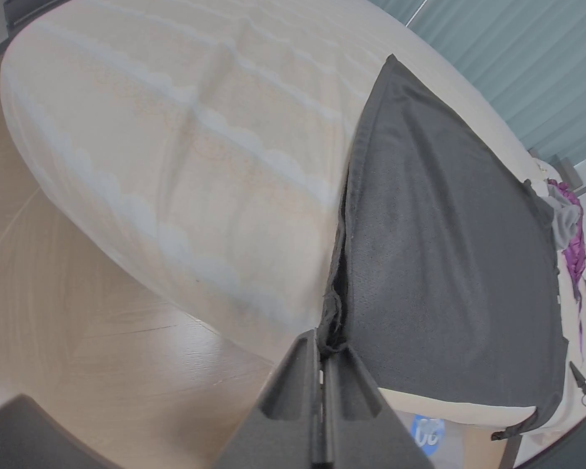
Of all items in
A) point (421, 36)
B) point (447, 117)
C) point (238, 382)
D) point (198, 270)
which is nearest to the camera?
point (198, 270)

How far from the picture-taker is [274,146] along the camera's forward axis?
135mm

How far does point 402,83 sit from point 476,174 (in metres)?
0.17

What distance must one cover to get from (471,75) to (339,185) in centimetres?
171.7

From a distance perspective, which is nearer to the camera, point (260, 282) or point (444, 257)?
point (260, 282)

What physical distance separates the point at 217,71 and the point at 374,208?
16.0cm

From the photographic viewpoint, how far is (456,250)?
0.513 ft

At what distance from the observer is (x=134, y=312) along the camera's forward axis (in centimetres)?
41.2

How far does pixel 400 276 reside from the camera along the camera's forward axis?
0.416 feet

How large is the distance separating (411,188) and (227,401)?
21.26 inches

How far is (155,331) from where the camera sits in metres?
0.41

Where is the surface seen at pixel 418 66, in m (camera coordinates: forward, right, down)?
(0.370, 0.284, -0.398)

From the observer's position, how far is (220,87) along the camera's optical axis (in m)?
0.14

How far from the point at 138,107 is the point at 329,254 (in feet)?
0.50

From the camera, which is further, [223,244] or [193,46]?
[193,46]

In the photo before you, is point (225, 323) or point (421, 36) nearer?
point (225, 323)

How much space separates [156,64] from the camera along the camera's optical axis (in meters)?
0.12

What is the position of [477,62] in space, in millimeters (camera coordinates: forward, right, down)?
(833, 1156, -1125)

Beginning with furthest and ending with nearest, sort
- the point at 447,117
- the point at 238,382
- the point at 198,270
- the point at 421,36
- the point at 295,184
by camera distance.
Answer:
1. the point at 421,36
2. the point at 238,382
3. the point at 447,117
4. the point at 295,184
5. the point at 198,270

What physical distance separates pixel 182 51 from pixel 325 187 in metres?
0.17

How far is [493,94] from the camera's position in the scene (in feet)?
2.99

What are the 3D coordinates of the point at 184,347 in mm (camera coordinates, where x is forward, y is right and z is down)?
(421, -240, 244)

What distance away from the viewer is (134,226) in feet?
0.34
